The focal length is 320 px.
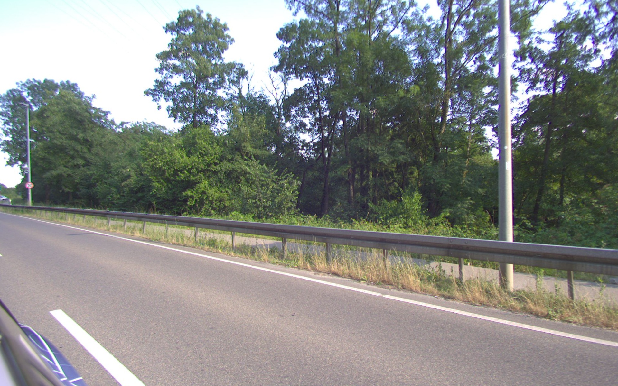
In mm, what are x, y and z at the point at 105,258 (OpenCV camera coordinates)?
(-5007, 1620, 8072)

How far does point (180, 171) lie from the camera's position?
19.4 meters

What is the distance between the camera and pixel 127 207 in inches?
1018

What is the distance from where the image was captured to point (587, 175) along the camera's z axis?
17.3 metres

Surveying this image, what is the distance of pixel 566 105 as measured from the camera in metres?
19.0

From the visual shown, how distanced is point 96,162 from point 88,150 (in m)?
4.48

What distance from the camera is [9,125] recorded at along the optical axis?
53.9m

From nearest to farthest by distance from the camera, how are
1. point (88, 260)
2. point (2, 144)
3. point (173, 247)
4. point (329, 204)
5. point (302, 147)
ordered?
1. point (88, 260)
2. point (173, 247)
3. point (302, 147)
4. point (329, 204)
5. point (2, 144)

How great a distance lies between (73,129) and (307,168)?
28.3m

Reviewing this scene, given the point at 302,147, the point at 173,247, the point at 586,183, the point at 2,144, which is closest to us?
the point at 173,247

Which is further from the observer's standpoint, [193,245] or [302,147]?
[302,147]

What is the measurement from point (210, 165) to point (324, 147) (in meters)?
10.3

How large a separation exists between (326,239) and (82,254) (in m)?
6.51

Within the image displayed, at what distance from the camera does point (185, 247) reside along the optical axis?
9.56 meters

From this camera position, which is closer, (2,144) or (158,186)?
(158,186)

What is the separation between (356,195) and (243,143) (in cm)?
805

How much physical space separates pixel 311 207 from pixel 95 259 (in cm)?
2242

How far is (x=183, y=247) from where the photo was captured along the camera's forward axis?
947 centimetres

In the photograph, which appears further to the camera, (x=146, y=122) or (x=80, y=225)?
(x=146, y=122)

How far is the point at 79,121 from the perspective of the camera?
113 feet

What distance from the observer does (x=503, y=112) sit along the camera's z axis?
1418cm

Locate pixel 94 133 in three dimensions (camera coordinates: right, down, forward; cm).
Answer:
(-2362, -633, 3609)

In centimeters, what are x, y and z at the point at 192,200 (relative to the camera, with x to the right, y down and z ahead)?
(-618, 47, 1775)
